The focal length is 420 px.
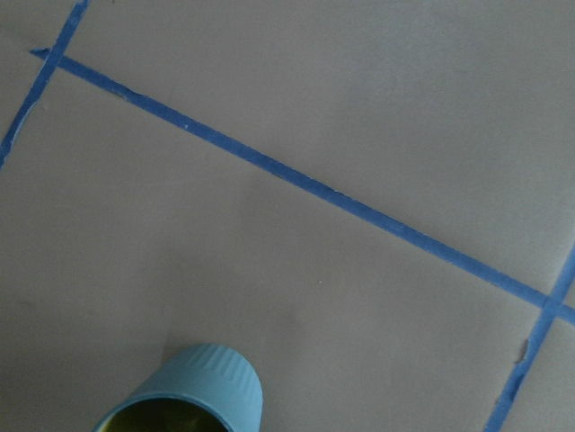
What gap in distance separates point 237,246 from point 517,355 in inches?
8.28

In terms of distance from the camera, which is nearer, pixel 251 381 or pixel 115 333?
pixel 251 381

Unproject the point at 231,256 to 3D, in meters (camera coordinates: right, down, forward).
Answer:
(-0.041, 0.030, 0.299)

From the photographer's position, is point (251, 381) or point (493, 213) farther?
point (493, 213)

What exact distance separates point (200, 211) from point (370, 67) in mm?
161

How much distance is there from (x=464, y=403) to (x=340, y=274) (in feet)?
0.406

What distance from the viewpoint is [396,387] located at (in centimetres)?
29.2

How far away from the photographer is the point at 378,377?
29.2cm

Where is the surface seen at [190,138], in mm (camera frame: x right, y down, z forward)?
(-71, -56, 303)

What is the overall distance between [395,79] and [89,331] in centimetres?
28.6

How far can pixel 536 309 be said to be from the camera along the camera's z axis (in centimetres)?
29.0

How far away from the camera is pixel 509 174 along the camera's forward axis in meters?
0.294

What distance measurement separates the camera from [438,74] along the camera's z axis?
0.298 metres

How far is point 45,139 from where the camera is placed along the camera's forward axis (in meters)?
0.307

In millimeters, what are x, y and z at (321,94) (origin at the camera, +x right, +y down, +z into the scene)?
(24, -87, 301)

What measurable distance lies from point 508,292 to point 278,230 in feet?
0.549

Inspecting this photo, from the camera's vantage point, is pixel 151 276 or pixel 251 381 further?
pixel 151 276

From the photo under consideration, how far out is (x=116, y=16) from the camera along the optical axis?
30.8 cm

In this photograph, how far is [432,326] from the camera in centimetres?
29.2

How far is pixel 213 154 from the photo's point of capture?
302mm

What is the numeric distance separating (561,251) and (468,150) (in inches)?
3.77
